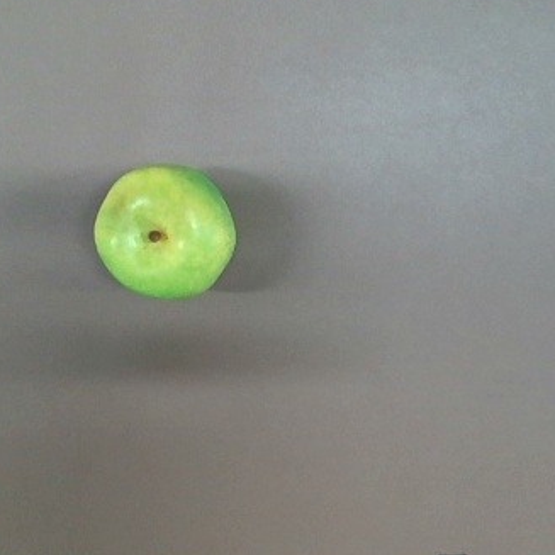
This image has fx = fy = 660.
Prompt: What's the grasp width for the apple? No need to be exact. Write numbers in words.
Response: Seventy-nine millimetres.

